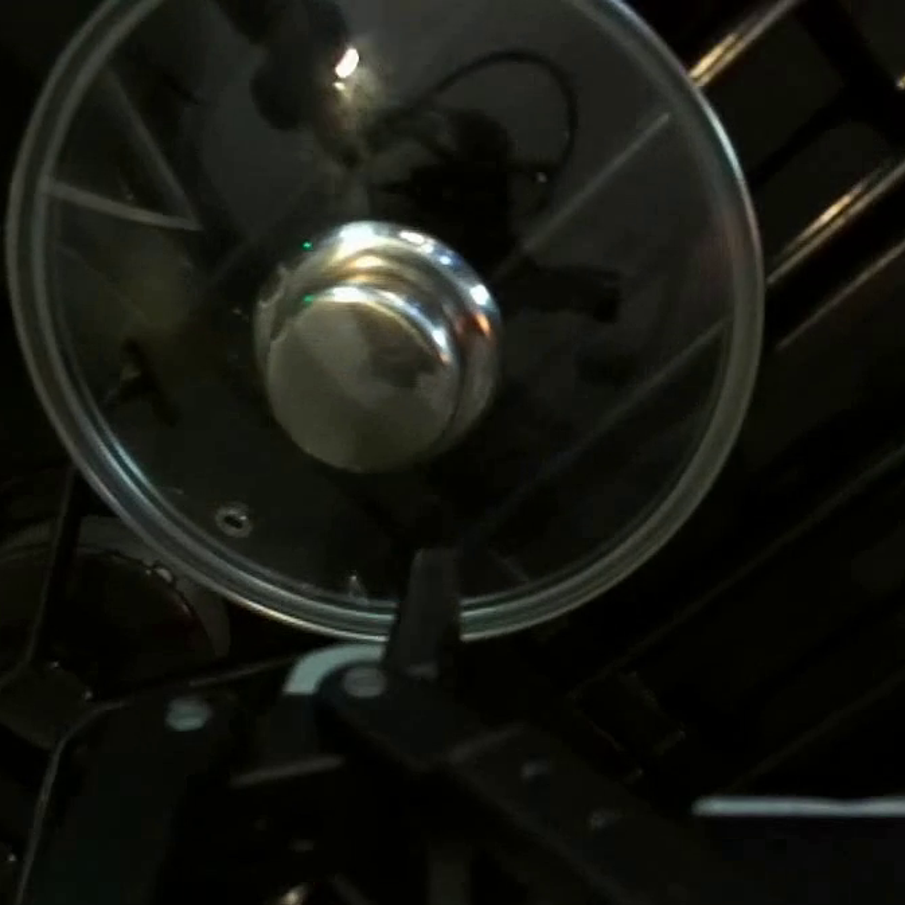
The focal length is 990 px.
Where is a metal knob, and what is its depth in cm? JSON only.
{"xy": [375, 313], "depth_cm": 21.2}
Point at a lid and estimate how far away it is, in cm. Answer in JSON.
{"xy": [387, 253], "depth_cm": 22.7}
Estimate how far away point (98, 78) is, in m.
0.236
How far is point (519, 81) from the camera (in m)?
0.248
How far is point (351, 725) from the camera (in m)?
0.107
